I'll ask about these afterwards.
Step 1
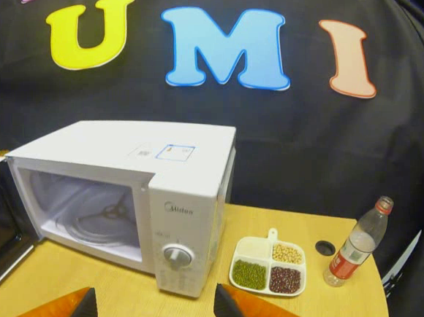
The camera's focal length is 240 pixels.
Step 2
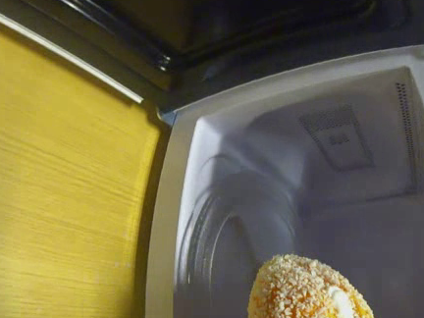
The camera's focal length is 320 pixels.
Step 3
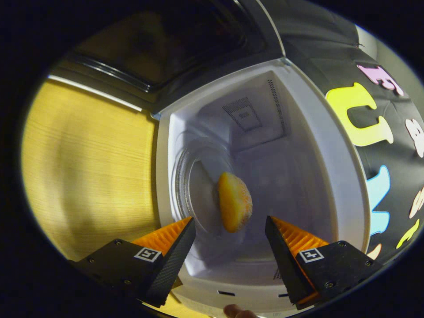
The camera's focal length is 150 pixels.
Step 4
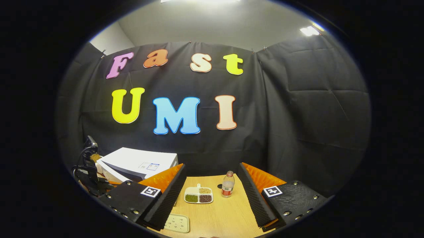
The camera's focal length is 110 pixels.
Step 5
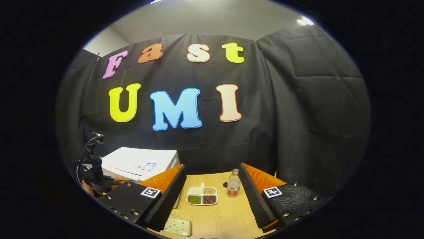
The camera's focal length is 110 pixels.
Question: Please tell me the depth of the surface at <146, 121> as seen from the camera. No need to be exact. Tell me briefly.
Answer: 64 cm, roughly.

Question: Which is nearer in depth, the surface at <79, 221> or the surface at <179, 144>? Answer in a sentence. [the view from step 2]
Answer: The closer one is the surface at <79, 221>.

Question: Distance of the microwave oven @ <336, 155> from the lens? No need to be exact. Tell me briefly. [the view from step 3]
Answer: About 8 cm from the camera.

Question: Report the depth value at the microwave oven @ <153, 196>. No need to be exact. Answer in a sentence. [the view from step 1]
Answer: That's 26 cm.

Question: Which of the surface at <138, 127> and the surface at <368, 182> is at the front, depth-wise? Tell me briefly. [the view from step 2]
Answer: Looks like the surface at <138, 127>.

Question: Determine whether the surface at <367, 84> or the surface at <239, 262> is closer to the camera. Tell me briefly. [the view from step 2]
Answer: Going with the surface at <367, 84>.

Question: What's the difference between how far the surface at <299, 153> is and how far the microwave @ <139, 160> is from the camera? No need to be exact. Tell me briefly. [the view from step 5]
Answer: Something like 12 cm.

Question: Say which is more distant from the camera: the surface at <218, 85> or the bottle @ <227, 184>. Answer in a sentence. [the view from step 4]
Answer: I'd go with the surface at <218, 85>.

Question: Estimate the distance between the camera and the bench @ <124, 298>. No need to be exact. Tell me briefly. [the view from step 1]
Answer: Roughly 31 cm.

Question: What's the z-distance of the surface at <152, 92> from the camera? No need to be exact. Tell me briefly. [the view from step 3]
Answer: Depth: 17 cm.

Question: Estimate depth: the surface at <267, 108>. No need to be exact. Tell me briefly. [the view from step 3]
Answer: Looks like 23 cm.

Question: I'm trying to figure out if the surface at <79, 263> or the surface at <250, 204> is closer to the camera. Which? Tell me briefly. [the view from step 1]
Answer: The surface at <79, 263>, it seems.

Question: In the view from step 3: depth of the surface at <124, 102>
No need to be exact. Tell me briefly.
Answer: Approximately 17 cm.

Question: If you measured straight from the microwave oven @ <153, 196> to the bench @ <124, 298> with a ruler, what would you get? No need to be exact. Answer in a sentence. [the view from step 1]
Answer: That's roughly 24 cm.

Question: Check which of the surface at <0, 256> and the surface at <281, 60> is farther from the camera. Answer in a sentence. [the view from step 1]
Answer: It would be the surface at <281, 60>.

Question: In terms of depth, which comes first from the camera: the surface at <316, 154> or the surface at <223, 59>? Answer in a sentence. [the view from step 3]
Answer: It's the surface at <316, 154>.

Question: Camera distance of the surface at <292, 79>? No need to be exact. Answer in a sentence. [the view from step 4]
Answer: The camera is 56 cm from the surface at <292, 79>.

